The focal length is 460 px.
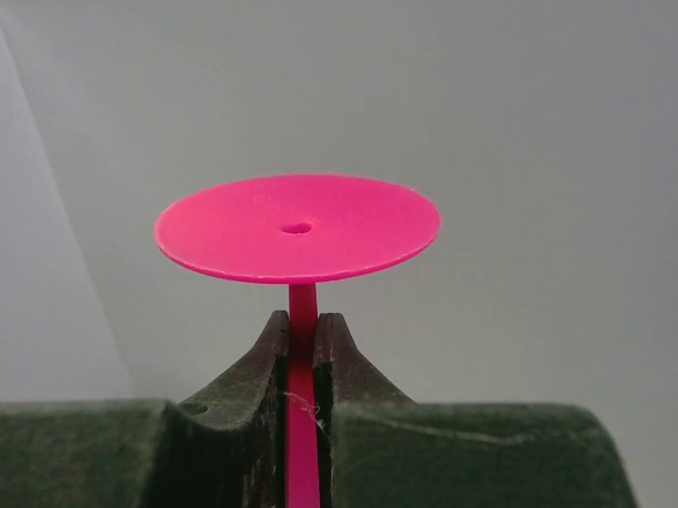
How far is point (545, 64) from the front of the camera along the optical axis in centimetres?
43.5

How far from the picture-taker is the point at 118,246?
31.42 inches

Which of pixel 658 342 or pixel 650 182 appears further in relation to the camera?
pixel 658 342

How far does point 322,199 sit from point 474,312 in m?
0.452

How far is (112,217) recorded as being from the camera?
2.562 ft

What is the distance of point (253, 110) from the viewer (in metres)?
0.591

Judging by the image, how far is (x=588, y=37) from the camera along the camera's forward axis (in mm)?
414

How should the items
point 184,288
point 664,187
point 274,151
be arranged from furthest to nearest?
point 184,288
point 274,151
point 664,187

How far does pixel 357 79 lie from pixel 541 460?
530mm

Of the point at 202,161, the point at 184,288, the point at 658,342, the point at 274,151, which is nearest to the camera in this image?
the point at 658,342

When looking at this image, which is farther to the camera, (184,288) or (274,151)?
(184,288)

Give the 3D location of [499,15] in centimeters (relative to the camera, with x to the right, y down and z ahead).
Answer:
(15.3, -22.7, 43.7)

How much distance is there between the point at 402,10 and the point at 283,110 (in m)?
0.182

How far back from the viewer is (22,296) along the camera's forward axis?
2.448 ft

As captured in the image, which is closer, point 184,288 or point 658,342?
point 658,342

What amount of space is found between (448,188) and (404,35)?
0.168 metres

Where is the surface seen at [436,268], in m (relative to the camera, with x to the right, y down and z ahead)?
(0.117, 0.018, 0.552)

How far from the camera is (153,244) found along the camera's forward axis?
29.88 inches

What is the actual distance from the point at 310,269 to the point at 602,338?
0.496 m

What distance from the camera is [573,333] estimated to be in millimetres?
503

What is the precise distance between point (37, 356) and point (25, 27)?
0.539 meters

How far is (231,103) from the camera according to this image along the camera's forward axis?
1.972 feet

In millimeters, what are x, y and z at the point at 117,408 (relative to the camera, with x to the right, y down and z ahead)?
(-17, 12, 35)
